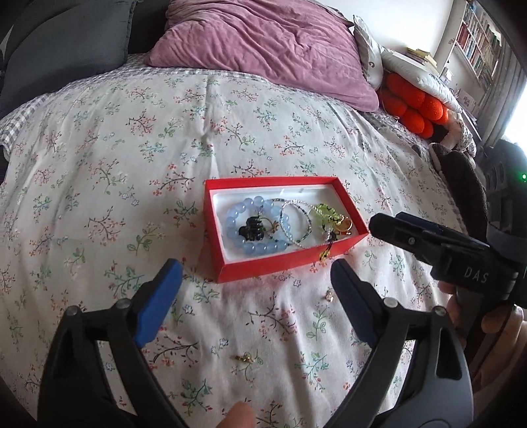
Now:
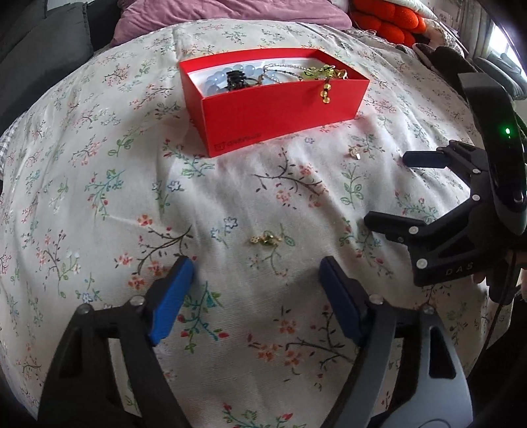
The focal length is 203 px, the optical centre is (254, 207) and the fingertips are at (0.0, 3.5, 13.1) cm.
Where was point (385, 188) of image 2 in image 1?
[343, 326]
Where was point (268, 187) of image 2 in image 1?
[255, 322]
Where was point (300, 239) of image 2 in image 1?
[267, 360]
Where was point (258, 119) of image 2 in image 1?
[262, 266]
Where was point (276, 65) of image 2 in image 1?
[293, 194]
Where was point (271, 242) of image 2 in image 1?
[248, 361]
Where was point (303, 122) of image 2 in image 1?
[298, 263]
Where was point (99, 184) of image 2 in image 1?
[120, 277]
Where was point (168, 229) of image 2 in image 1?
[179, 338]
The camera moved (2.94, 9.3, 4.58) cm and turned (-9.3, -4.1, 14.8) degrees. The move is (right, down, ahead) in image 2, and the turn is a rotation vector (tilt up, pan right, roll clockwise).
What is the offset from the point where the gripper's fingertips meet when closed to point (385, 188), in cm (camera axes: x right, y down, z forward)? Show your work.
Same point in image 1: (343, 326)
Lens distortion: too large to triangulate
Depth by eye ≈ 15.2 cm
Right of the camera ≈ 11.6 cm
Down from the camera ≈ -1.7 cm
From the fingertips = (right, down, depth) − fingertips = (11.6, -1.7, 15.2) − (0.0, 3.5, 13.1) = (11.6, -5.2, 2.1) cm
Between the fingers? no
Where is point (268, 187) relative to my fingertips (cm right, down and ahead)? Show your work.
Same point in image 1: (255, 322)
Lens distortion: too large to triangulate
Depth by eye ≈ 14.6 cm
Right of the camera = (x − centre x) × depth ÷ focal length = (268 − 254) × 14.6 ÷ 203 = 1.0 cm
Down from the camera = (y − centre y) × depth ÷ focal length = (187 − 207) × 14.6 ÷ 203 = -1.4 cm
From the fingertips = (right, down, depth) − fingertips = (1.0, -1.4, 14.6) − (0.0, 3.5, 13.1) = (1.0, -4.9, 1.5) cm
Between the fingers? no
